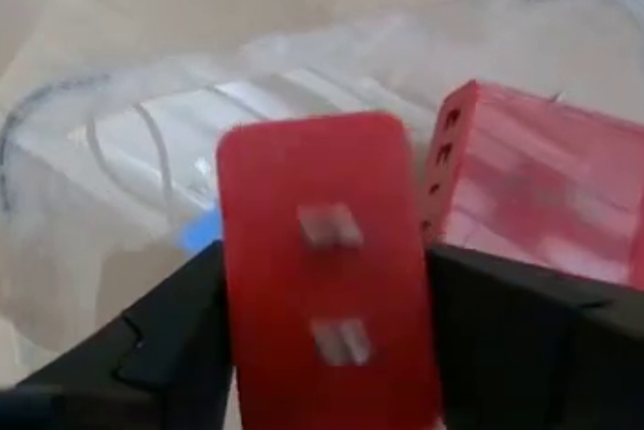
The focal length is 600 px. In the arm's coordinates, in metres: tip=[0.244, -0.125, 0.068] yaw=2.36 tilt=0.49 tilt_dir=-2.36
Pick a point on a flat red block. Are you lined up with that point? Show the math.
Flat red block: pixel (326, 279)
Spot straight below the gripper: (326, 267)
Offset right in the picture ≈ -0.003 m
Offset up in the picture ≈ 0.000 m
Picture right, in the arm's axes = (cos(yaw), sin(yaw)) = (cos(2.36), sin(2.36)) = (-0.710, 0.704)
Picture up, in the arm's axes = (-sin(yaw), cos(yaw)) = (-0.704, -0.710)
Move = offset right × picture right + offset up × picture up = -0.003 × (-0.710, 0.704) + 0.000 × (-0.704, -0.710) = (0.002, -0.002) m
Target = tip + move = (0.244, -0.125) + (0.002, -0.002) = (0.246, -0.127) m
Distance to move = √(0.002² + (-0.002)²) = 0.003 m
Lined up (within 0.02 m)? 0.003 < 0.02, so yes
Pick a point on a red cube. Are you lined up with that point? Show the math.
Red cube: pixel (564, 187)
Spot straight below the gripper: (326, 267)
Offset right in the picture ≈ 0.056 m
Offset up in the picture ≈ 0.016 m
Picture right, in the arm's axes = (cos(yaw), sin(yaw)) = (cos(2.36), sin(2.36)) = (-0.710, 0.704)
Picture up, in the arm's axes = (-sin(yaw), cos(yaw)) = (-0.704, -0.710)
Move = offset right × picture right + offset up × picture up = 0.056 × (-0.710, 0.704) + 0.016 × (-0.704, -0.710) = (-0.051, 0.028) m
Target = tip + move = (0.244, -0.125) + (-0.051, 0.028) = (0.193, -0.097) m
Distance to move = √((-0.051)² + 0.028²) = 0.058 m
Lined up (within 0.02 m)? 0.058 ≥ 0.02, so no
